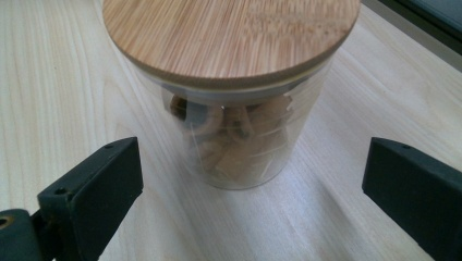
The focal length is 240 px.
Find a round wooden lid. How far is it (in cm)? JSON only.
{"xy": [218, 45], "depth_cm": 5.1}
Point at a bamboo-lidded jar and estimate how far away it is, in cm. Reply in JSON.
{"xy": [234, 54], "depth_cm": 4.9}
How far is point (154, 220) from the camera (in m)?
0.115
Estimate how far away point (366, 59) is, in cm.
16.3
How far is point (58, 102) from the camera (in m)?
0.154
